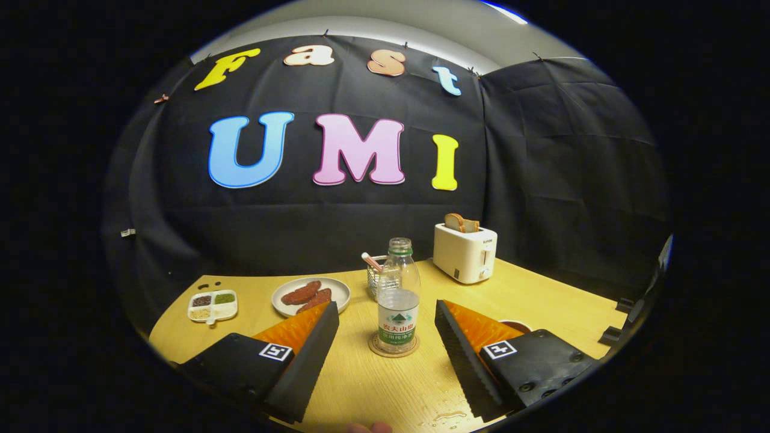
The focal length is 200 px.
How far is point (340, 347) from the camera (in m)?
0.267
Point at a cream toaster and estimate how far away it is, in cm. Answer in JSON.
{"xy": [464, 250], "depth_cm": 51.1}
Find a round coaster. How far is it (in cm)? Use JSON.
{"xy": [373, 338], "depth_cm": 29.6}
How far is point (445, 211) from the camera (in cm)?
88.5
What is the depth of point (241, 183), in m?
0.483
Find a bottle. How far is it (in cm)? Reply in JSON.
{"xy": [399, 275], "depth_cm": 24.6}
